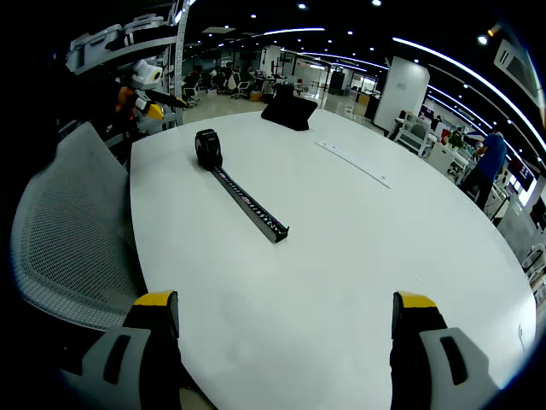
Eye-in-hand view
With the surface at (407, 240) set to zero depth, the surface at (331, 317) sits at -4.6 inches.
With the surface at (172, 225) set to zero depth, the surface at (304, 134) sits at 14.8 inches.
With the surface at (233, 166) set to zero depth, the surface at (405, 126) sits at 68.2 inches.
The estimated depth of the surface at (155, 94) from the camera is 12.6 inches.
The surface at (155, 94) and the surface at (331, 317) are 23.9 inches apart.
